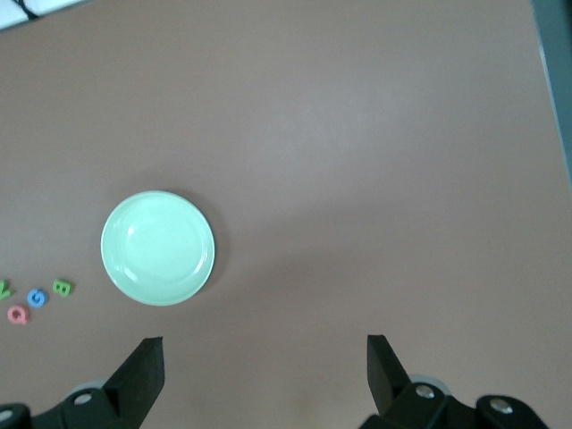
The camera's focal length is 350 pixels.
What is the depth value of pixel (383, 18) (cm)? Approx. 56.5 cm
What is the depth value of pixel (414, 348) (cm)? Approx. 62.8 cm
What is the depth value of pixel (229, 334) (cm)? Approx. 63.3 cm
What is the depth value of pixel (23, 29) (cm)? Approx. 58.2 cm
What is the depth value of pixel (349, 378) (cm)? Approx. 63.7 cm
